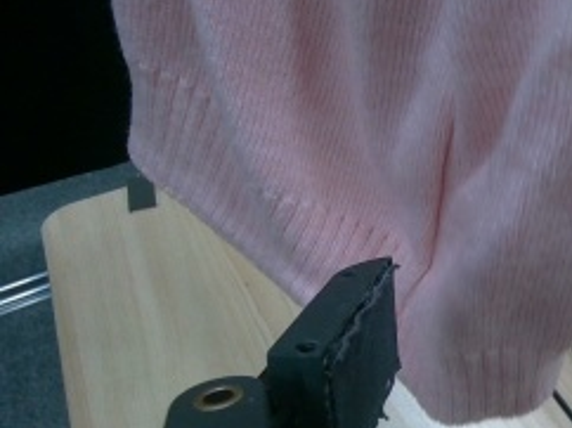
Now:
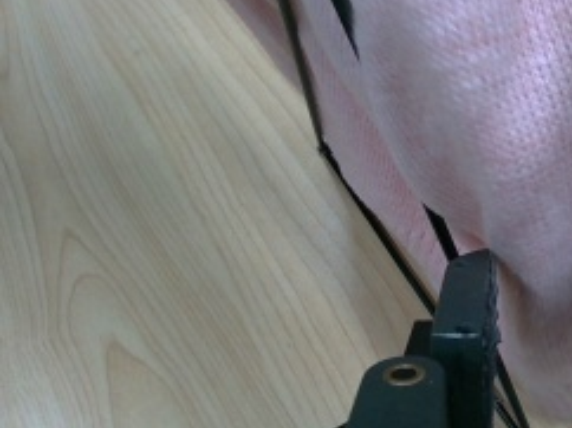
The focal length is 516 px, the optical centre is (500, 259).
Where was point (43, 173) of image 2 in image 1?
hidden
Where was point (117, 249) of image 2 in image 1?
hidden
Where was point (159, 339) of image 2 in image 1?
out of view
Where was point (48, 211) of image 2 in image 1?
hidden
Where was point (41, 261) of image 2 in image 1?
hidden
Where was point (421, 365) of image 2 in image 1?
on the gripper
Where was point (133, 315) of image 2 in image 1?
out of view
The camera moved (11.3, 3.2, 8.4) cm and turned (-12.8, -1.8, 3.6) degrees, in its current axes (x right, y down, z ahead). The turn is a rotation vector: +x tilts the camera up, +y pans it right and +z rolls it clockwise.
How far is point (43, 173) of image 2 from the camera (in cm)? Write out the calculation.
In image 1: hidden, so can't triangulate
Estimated depth ≈ 26.6 cm
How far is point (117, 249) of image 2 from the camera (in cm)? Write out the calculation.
In image 1: hidden, so can't triangulate
Estimated depth ≈ 24.2 cm
